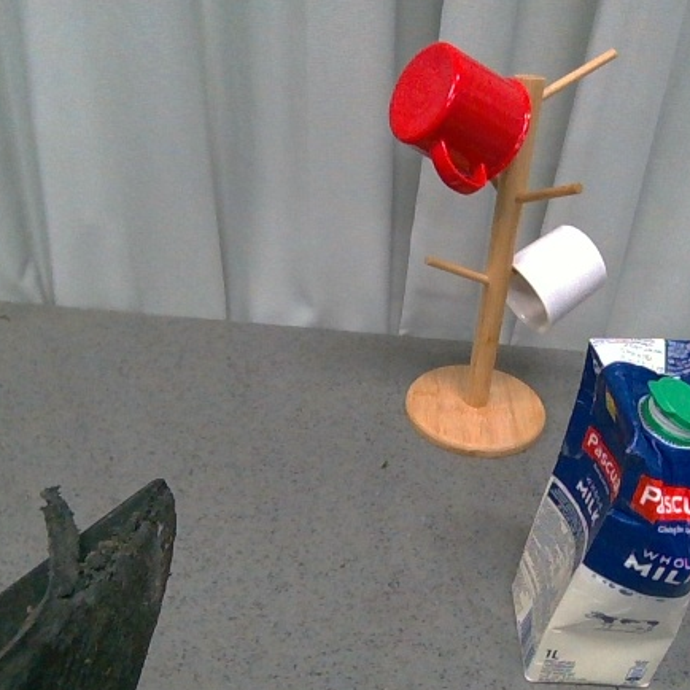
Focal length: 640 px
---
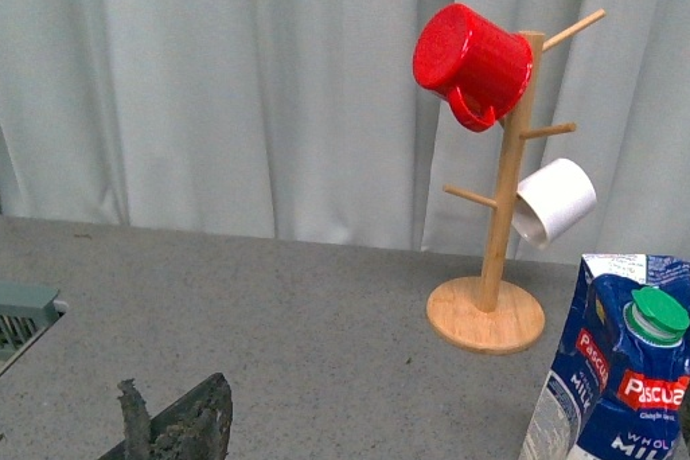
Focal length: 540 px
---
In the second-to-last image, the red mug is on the right.
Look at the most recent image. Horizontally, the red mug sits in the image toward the right.
